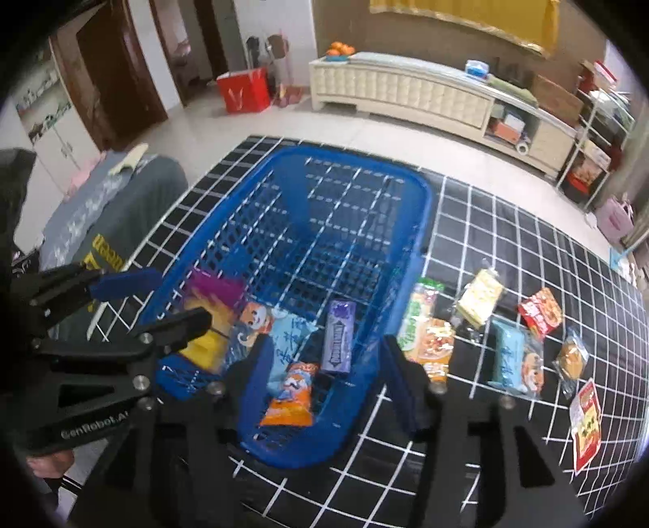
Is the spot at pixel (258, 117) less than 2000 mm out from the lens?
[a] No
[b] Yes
b
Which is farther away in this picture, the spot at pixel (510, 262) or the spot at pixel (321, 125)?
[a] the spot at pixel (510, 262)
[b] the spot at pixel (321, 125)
b
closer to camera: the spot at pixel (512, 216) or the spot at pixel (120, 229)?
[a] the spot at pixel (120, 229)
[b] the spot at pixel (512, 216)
b
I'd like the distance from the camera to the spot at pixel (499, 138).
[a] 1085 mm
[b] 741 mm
a
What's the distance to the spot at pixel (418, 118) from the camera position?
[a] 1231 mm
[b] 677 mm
a
